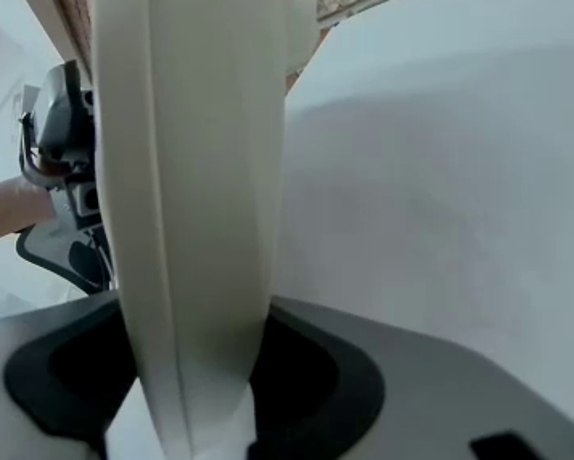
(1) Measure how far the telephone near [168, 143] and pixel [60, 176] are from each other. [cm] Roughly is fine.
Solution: The Euclidean distance from the telephone near [168, 143] to pixel [60, 176] measures 18 cm.
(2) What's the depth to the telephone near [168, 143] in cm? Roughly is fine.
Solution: The distance from the camera to the telephone near [168, 143] is 5 cm.
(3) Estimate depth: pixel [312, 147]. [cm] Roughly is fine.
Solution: In camera coordinates, pixel [312, 147] has a depth of 22 cm.
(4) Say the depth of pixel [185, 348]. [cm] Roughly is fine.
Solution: Pixel [185, 348] has a depth from the camera of 7 cm.
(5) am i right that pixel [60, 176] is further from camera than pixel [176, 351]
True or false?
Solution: true
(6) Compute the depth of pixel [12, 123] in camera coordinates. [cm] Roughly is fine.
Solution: The distance between the lens and pixel [12, 123] is 118 cm.
